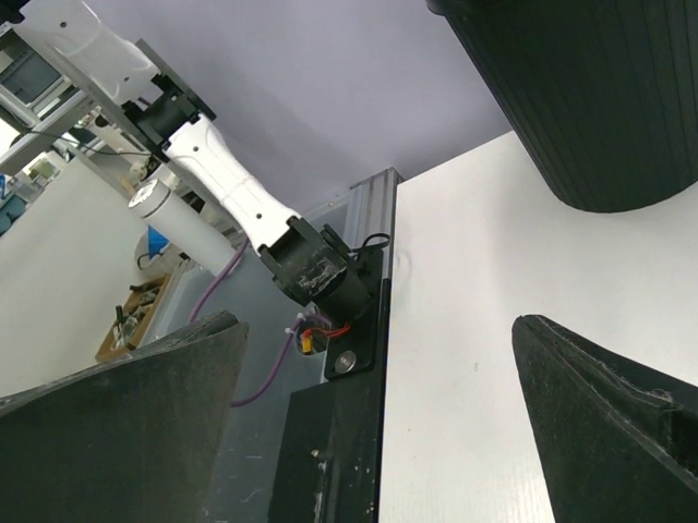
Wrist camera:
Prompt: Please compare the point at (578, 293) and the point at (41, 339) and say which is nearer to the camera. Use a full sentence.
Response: Of the two, the point at (578, 293) and the point at (41, 339), the one nearest the camera is the point at (578, 293).

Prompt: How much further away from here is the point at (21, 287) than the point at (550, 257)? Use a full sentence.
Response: Behind the point at (550, 257), at a greater camera distance, sits the point at (21, 287), by 6.2 feet.

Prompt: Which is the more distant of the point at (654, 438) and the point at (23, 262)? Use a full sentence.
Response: As for the point at (654, 438) and the point at (23, 262), the farther away is the point at (23, 262).

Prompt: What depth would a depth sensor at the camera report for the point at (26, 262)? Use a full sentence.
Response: Measured from the camera, the point at (26, 262) is 8.0 feet away.

